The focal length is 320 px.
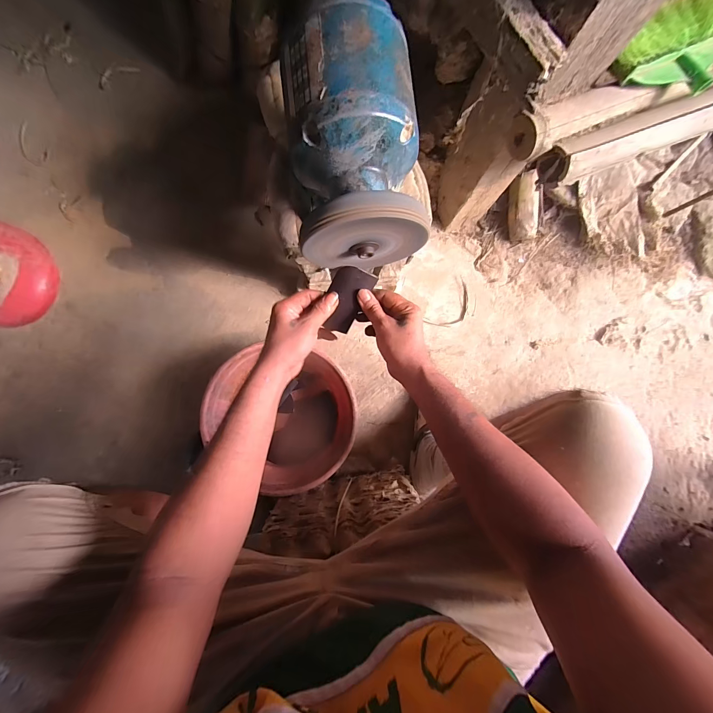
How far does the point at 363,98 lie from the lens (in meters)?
0.30

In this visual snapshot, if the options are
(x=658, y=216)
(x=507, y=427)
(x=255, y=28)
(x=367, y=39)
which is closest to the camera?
(x=367, y=39)

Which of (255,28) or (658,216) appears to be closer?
(255,28)

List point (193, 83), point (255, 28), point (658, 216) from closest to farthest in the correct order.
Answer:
point (255, 28) → point (193, 83) → point (658, 216)

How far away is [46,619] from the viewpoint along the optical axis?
12.14 inches

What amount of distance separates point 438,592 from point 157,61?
1.16 meters

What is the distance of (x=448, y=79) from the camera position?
55.9 cm

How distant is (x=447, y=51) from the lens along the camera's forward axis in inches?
19.17

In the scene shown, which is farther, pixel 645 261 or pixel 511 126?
pixel 645 261

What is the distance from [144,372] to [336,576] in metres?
0.65

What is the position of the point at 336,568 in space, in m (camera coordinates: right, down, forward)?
(-0.025, 0.264, 0.396)

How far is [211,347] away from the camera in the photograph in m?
0.76

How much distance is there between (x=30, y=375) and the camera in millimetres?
742

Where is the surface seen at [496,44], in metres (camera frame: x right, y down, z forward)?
(0.165, -0.367, 0.374)

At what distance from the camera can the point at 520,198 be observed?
79.4cm

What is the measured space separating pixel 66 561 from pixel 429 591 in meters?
0.38

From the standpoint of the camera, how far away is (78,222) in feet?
2.44

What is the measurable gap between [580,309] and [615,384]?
0.742 ft

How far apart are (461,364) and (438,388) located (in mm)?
502

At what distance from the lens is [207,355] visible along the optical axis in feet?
2.50

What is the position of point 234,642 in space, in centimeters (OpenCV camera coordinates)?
(-11.9, 27.9, 31.0)

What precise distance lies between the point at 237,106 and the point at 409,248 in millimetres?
603

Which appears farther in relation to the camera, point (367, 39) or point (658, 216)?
point (658, 216)
